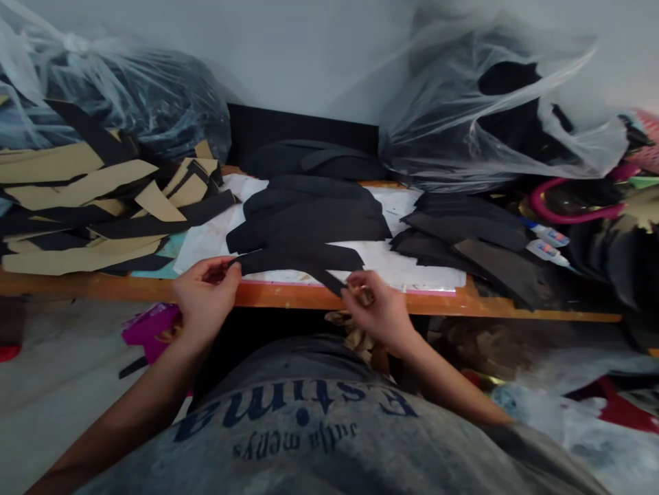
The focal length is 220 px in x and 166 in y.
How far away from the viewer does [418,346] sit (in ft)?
0.864

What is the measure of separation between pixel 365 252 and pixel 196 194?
12.84 inches

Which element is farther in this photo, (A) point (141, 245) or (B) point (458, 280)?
(B) point (458, 280)

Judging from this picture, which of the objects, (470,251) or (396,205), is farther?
(396,205)

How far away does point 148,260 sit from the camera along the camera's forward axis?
351 millimetres

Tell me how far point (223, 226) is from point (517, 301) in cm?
57.7

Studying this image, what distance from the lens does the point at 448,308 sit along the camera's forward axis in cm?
37.3

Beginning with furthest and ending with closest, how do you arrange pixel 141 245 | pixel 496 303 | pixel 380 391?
pixel 496 303 > pixel 141 245 > pixel 380 391

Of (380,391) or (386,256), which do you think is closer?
(380,391)

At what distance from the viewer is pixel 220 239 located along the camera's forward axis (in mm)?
378

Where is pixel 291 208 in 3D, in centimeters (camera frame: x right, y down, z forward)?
(-6.5, -8.9, 37.1)

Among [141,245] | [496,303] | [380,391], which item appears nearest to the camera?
[380,391]

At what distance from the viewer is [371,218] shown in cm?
40.3

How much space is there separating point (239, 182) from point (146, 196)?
15.2 cm

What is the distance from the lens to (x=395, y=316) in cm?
26.0

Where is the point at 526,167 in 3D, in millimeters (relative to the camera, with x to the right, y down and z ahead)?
(287, -154, 305)

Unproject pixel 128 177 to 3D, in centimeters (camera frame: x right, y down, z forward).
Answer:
(-33.9, -15.7, 37.2)

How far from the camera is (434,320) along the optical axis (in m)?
1.209

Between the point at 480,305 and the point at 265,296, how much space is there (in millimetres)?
380

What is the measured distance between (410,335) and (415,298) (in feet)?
0.415

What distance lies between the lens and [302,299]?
1.160 feet

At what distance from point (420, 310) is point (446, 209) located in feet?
0.843

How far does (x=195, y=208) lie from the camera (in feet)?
1.243
